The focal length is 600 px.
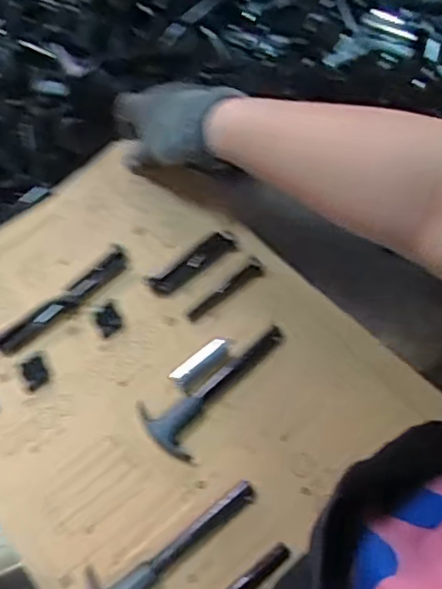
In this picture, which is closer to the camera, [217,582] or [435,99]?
[217,582]

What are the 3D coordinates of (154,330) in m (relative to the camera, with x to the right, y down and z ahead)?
(-0.054, 0.030, 0.482)

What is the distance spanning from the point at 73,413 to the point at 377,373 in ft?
0.778

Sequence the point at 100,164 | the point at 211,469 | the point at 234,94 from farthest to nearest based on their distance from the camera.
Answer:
the point at 100,164 > the point at 234,94 > the point at 211,469

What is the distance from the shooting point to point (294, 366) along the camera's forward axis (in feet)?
1.538

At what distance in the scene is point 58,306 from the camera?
47.8 cm

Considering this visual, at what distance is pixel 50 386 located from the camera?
0.457 m

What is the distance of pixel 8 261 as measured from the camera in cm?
51.4

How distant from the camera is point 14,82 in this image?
0.562m

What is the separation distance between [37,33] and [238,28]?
0.216 meters

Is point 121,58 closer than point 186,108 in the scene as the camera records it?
No

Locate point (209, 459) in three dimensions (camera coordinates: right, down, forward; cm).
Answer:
(-0.9, 12.2, 43.4)

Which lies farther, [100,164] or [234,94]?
[100,164]

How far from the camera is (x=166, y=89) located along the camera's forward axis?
1.664ft

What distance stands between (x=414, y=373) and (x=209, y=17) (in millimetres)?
450

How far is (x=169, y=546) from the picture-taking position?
0.404 m

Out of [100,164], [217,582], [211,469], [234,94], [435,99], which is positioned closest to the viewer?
[217,582]

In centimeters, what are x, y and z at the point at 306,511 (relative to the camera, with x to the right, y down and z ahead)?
(6.0, 15.3, 41.9)

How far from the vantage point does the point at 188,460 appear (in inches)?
16.95

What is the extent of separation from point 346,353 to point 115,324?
18.6 cm

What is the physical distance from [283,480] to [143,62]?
1.514 ft

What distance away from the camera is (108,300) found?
0.489m

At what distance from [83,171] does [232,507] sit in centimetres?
33.1
